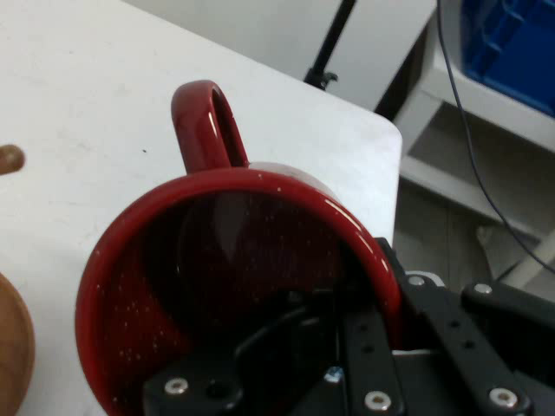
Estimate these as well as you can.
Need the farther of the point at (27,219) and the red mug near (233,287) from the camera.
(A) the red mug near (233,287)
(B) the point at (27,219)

B

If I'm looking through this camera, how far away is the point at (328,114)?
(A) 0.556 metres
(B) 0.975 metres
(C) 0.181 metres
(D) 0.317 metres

A

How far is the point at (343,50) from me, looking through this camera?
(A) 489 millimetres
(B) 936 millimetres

B

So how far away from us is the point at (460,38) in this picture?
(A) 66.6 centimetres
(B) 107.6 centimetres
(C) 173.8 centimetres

B

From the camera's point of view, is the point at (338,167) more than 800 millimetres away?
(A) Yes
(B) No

B

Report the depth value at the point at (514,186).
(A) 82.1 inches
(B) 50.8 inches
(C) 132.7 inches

B

